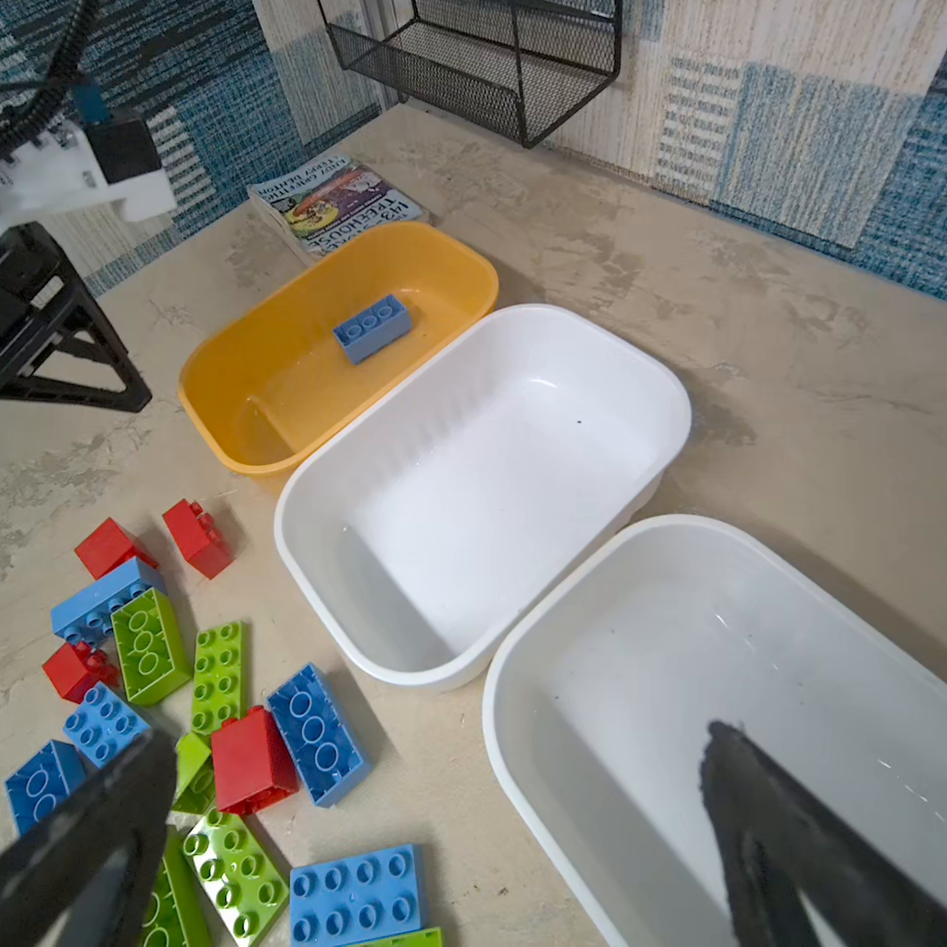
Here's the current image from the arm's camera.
Question: which way sideways does the blue brick at pixel (331, 761) need to go in the picture to line up with the gripper?
[1] right
[2] left
Answer: 1

Question: Relative to the photo, should the white container at pixel (460, 497) be pushed down or up so it arrives at the blue brick at pixel (331, 761)?
[1] down
[2] up
Answer: 1

